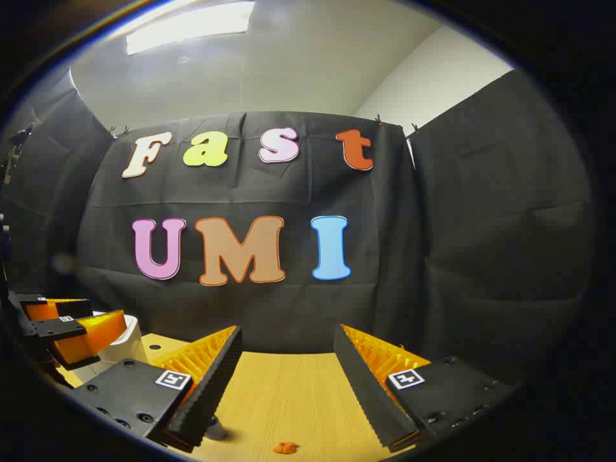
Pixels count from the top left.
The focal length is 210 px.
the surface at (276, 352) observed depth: 73.8 centimetres
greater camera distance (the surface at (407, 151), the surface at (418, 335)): the surface at (407, 151)
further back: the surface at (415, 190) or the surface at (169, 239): the surface at (415, 190)
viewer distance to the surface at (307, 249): 83.4 centimetres
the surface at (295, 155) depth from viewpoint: 92.2 centimetres
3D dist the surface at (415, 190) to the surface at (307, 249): 64.1 centimetres
